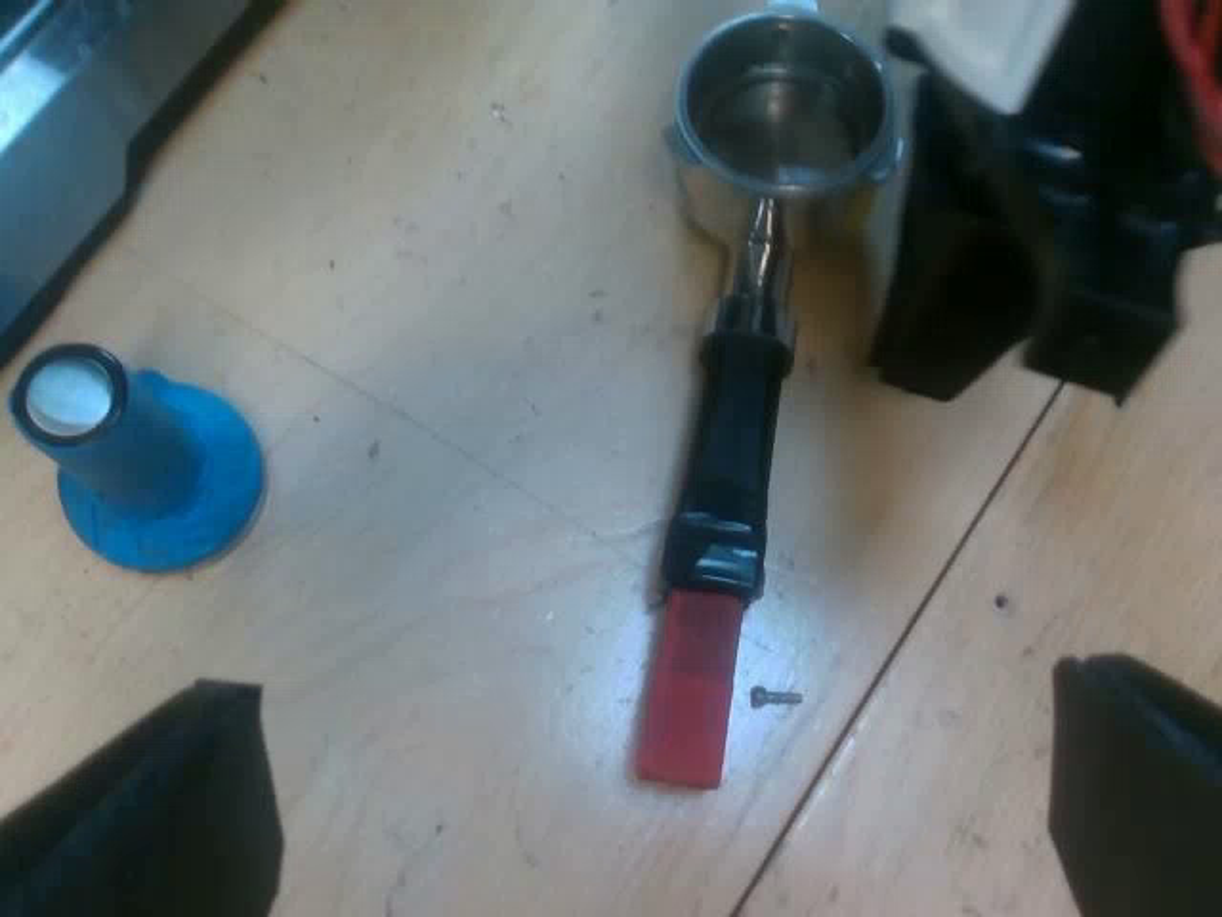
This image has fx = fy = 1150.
the blue tamper real width: 4.9 cm
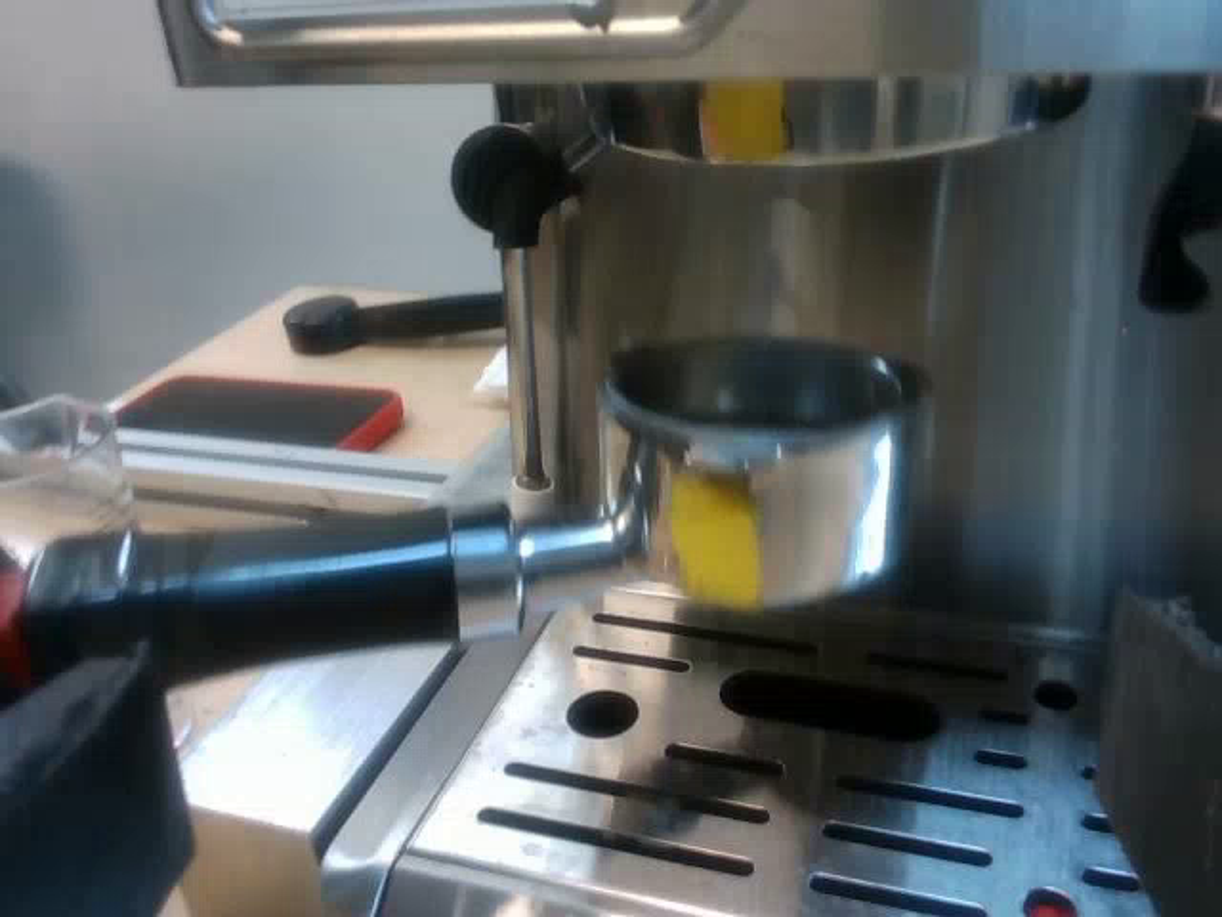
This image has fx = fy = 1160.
the black knob real width: 2.7 cm
